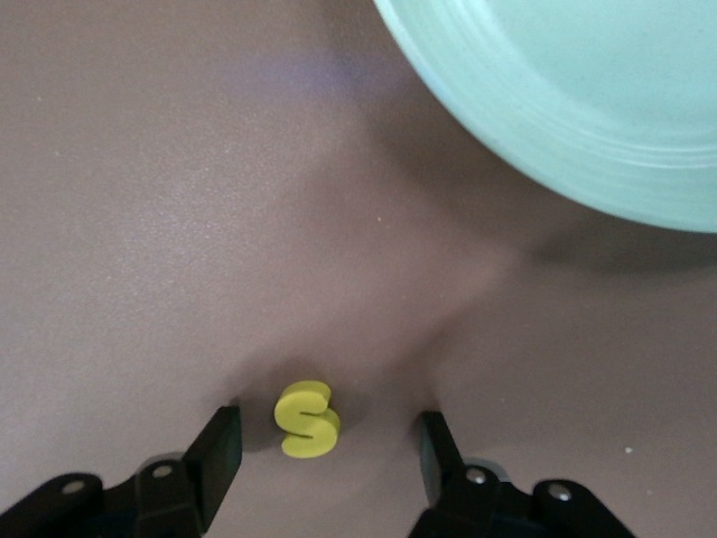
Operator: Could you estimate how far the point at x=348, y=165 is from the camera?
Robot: It's roughly 135 millimetres from the lens.
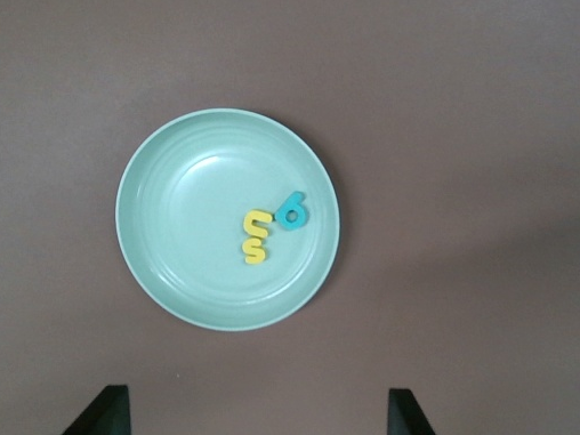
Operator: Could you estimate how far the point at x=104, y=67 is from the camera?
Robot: It's roughly 395 millimetres from the lens.
